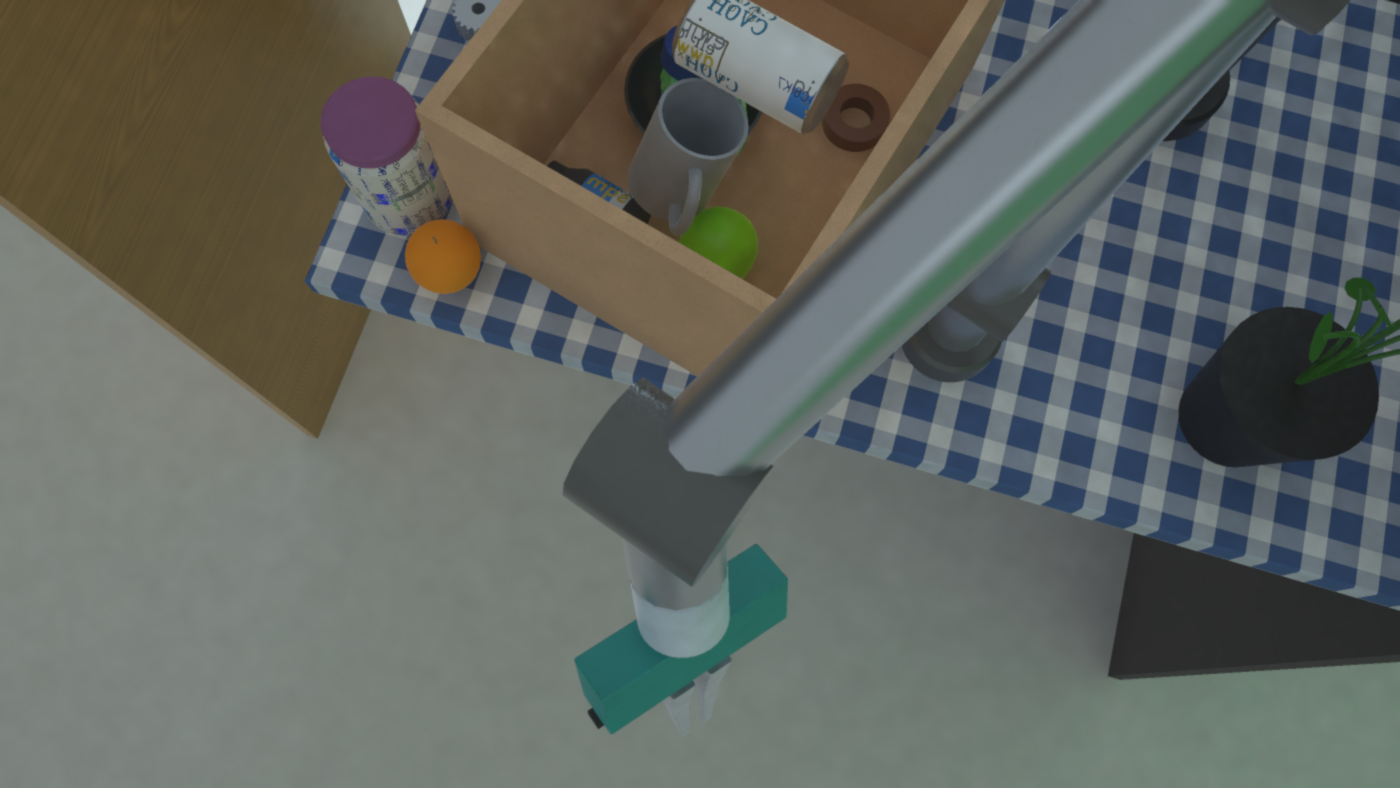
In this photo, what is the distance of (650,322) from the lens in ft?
2.865

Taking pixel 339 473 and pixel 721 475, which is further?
pixel 339 473

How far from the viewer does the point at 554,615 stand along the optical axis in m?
1.712

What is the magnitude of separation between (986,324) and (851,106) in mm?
299

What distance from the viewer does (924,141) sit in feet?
3.172

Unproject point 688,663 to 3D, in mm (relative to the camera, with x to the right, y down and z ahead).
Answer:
(-6, 142, 568)

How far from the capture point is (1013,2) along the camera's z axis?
1048 millimetres

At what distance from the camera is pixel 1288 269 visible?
97.6 centimetres

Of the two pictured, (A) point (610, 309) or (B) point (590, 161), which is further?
(B) point (590, 161)

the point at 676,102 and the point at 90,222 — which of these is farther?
the point at 90,222

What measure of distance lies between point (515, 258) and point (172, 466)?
1.116 meters

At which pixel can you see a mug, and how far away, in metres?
(680, 169), 0.830 metres

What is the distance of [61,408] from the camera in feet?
5.856

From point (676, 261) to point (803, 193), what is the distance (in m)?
0.295

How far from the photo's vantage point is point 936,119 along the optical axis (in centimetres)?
95.4

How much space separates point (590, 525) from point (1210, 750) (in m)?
1.037

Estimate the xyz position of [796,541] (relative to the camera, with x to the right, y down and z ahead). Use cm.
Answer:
(15.7, 24.1, 175.5)

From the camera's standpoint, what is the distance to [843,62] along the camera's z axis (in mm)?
791
